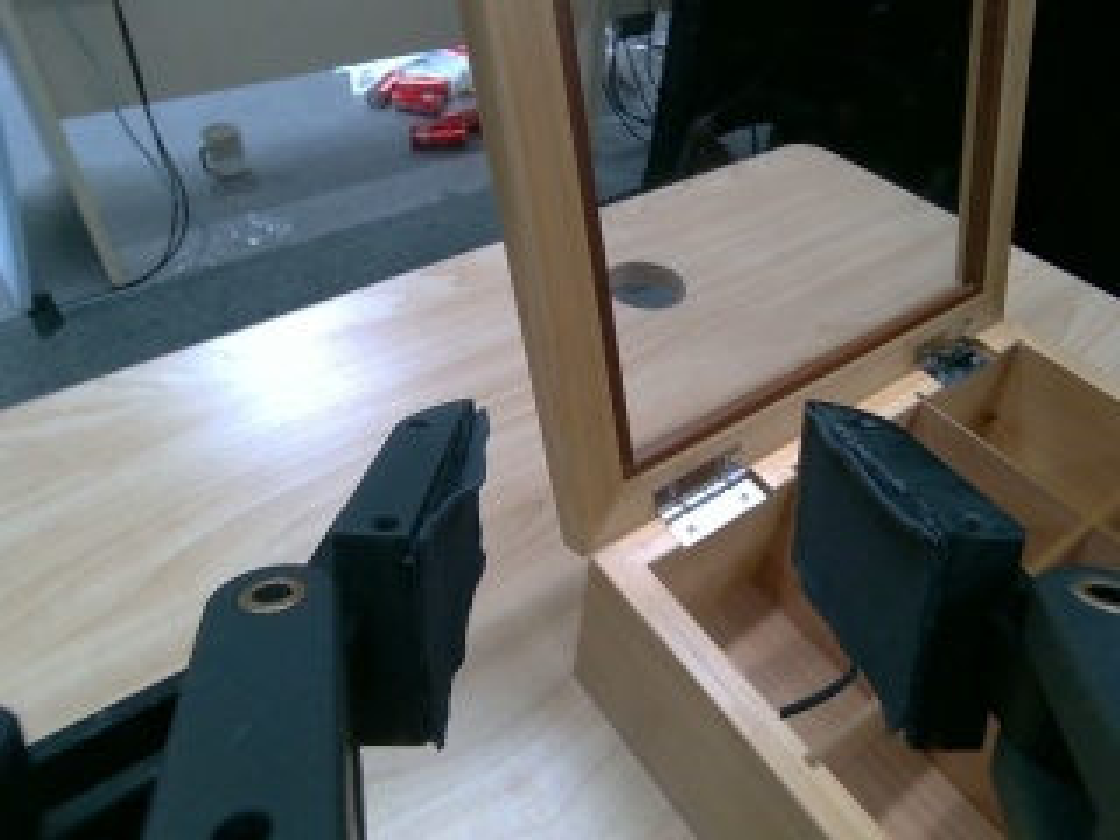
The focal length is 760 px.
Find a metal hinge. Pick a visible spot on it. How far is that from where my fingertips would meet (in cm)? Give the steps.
Where the fingertips would meet: at (638, 470), depth ~ 11.4 cm
Metal hinge: at (715, 495), depth ~ 24.7 cm
Ahead = object depth - fingertip depth = 24.7 - 11.4 = 13.3 cm
Right of the fingertips ~ 3.6 cm
Down from the fingertips ~ 1.7 cm
Total distance = sqrt(ahead**2 + right**2 + down**2) = sqrt(13.3**2 + 3.6**2 + 1.7**2) = 13.9 cm
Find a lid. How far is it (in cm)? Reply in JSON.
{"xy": [673, 369], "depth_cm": 26.2}
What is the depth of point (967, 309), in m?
0.313
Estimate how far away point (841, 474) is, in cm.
9.0
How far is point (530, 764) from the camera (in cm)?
25.4
